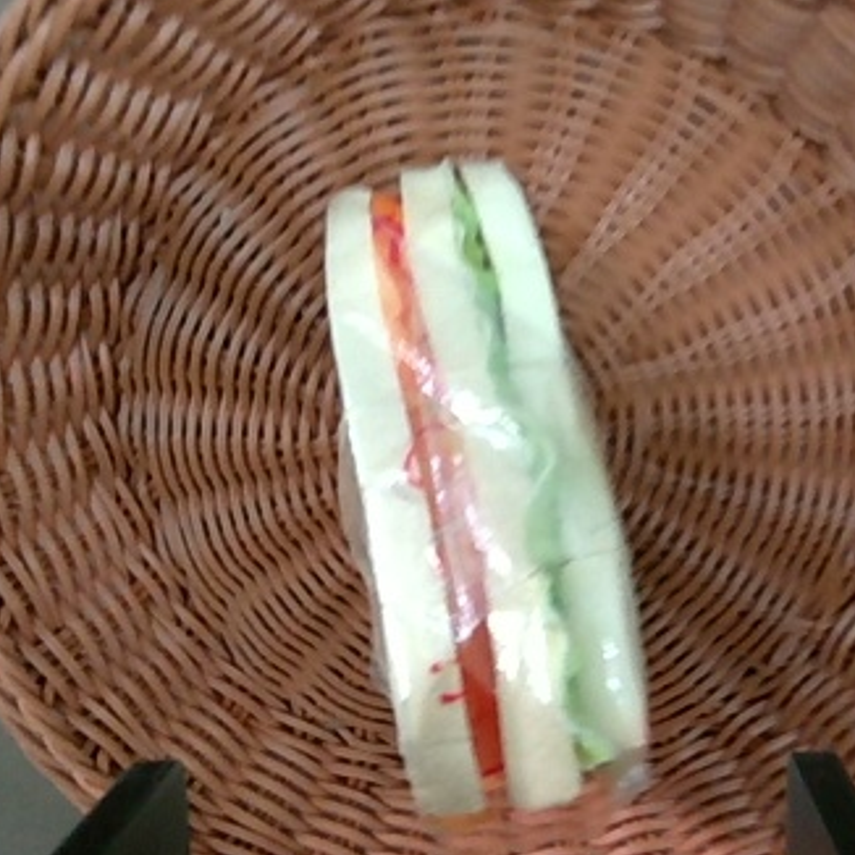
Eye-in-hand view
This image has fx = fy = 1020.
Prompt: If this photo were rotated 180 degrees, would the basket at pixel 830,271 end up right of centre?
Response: no

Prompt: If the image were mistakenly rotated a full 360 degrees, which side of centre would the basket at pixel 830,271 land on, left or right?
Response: right

